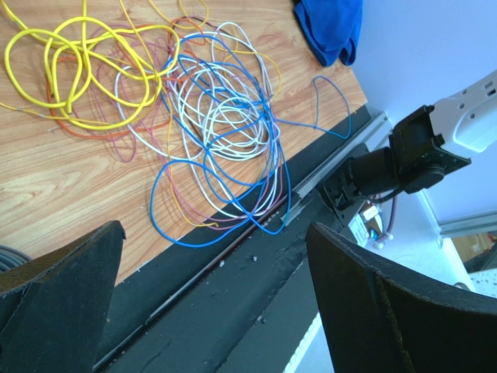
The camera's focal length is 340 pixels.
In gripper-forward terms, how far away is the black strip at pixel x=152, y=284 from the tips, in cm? Roughly 2.8 centimetres.
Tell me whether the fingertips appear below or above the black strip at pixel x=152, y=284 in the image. Above.
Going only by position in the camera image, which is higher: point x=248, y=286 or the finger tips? The finger tips.
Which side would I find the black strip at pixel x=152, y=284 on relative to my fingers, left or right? Left.
